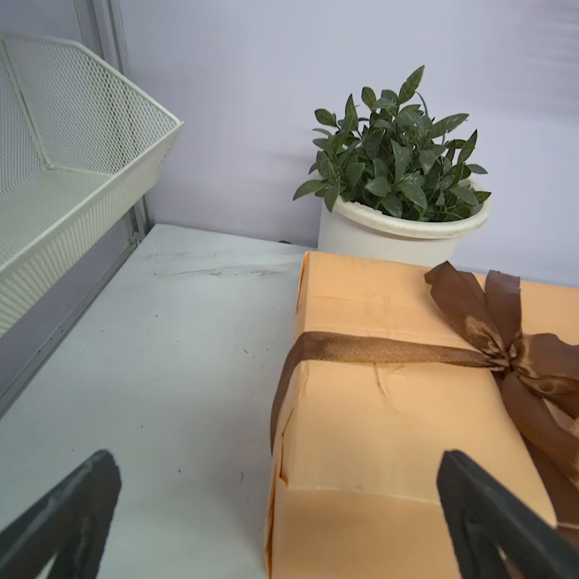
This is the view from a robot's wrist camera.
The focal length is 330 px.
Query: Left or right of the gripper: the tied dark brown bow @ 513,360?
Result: Should be right.
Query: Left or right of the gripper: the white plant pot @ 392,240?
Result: Should be right.
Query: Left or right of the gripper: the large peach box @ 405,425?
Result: Should be right.
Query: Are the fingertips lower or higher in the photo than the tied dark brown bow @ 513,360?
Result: In the photo, the fingertips appear lower than the tied dark brown bow @ 513,360.
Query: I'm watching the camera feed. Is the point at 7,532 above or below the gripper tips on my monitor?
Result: The point at 7,532 appears below the gripper tips in the picture.
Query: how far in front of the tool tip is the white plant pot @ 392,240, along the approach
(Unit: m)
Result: About 0.197 m, forward only.
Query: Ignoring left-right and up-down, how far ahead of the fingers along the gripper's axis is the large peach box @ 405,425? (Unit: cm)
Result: Roughly 3.8 cm ahead of the tips.
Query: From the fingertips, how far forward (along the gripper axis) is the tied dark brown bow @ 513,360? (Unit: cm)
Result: Still 6.7 cm.
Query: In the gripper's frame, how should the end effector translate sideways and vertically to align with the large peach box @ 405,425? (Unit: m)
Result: The gripper should go 0.053 m right and 0.026 m down.
